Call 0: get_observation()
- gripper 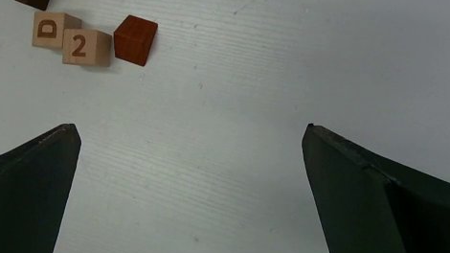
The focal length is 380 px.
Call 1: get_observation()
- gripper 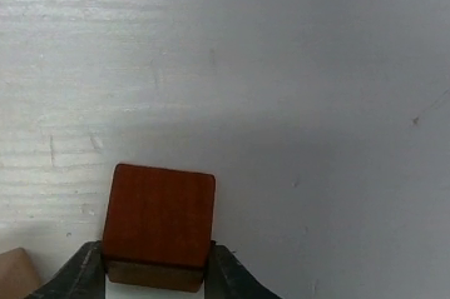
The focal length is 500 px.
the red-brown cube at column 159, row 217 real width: 2.9 centimeters
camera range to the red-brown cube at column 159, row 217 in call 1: 13.6 centimeters
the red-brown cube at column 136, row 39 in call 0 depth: 31.3 centimeters
